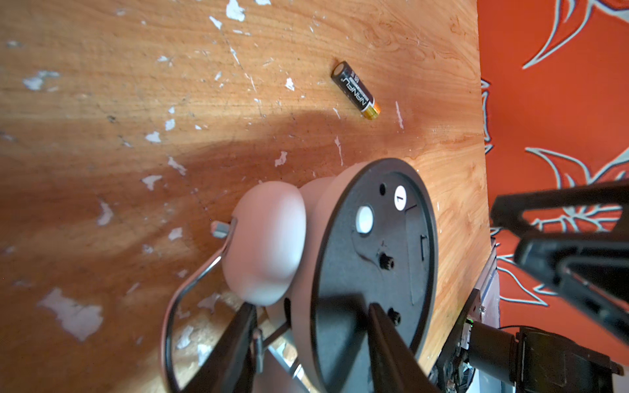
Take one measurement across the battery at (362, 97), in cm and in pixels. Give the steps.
Physical size ≈ 4.9 cm
Edge pixels: (336, 66), (377, 116)
Size in the image = √((377 - 336)² + (116 - 66)²) = 65 px
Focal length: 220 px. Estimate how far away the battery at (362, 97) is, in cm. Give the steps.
Depth = focal length × physical size / size in the image = 220 × 4.9 / 65 = 16.6 cm
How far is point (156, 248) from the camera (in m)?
0.091
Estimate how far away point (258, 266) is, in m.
0.079
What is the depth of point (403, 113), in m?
0.236
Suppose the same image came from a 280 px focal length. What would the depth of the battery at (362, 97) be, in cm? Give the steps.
Depth = focal length × physical size / size in the image = 280 × 4.9 / 65 = 21.1 cm
